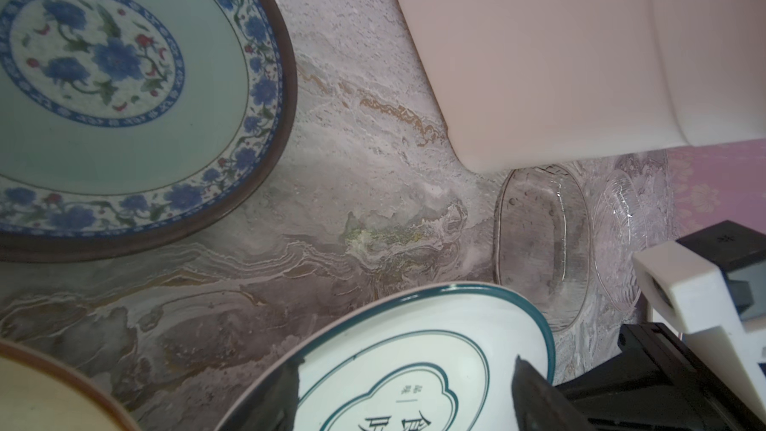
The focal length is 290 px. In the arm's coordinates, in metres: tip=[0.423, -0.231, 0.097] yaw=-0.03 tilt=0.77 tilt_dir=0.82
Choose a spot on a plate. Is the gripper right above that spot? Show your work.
Plate: at (149, 88)
Where the gripper would land: (371, 355)
Offset right in the image: about -0.080 m
Offset up in the image: about 0.105 m
Image right, in the arm's axes = (cos(yaw), sin(yaw)) = (cos(-0.03), sin(-0.03)) = (1.000, -0.030)
Image up, in the arm's axes = (-sin(yaw), cos(yaw)) = (0.030, 1.000)
Move = offset right * image right + offset up * image up = -0.080 * (1.000, -0.030) + 0.105 * (0.030, 1.000) = (-0.077, 0.107) m
Target = tip + move = (0.423, -0.231) + (-0.077, 0.107) = (0.346, -0.124) m
Length of the move = sqrt((-0.077)^2 + 0.107^2) = 0.132 m
Lined up (within 0.02 m)? 0.132 >= 0.02, so no
